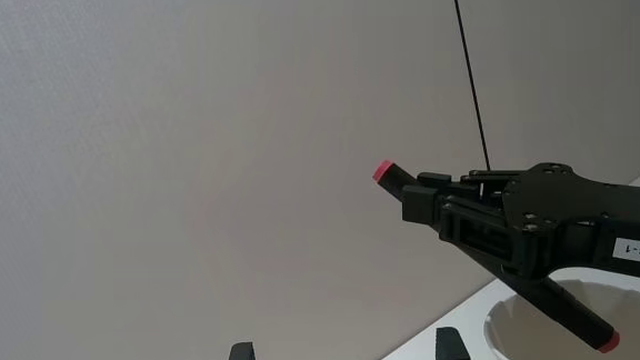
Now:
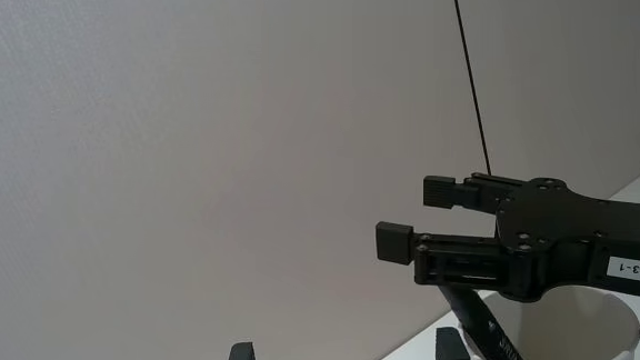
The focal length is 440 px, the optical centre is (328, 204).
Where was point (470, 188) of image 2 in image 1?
[467, 186]
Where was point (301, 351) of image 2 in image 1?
[301, 351]
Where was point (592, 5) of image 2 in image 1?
[592, 4]
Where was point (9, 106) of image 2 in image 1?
[9, 105]
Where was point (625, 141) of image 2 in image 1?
[625, 141]
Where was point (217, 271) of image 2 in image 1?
[217, 271]
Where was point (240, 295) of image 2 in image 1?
[240, 294]
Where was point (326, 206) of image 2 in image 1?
[326, 205]
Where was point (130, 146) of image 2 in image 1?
[130, 145]
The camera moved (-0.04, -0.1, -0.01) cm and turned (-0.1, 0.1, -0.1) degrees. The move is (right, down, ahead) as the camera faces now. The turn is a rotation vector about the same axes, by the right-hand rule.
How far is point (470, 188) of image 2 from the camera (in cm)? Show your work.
In image 1: (467, 186)
Lens distortion: small
Corrected for the turn = (467, 186) rotated by (0.1, -0.1, 0.1) degrees = (466, 185)
Disparity in x = 466 − 470 = -4 px, too small to triangulate
Depth ≈ 25.2 cm
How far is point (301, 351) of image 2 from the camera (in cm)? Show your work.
In image 1: (301, 351)
Lens distortion: small
Corrected for the turn = (301, 351) rotated by (0.1, -0.1, 0.1) degrees = (300, 350)
Disparity in x = 300 − 301 = -1 px, too small to triangulate
Depth ≈ 37.0 cm
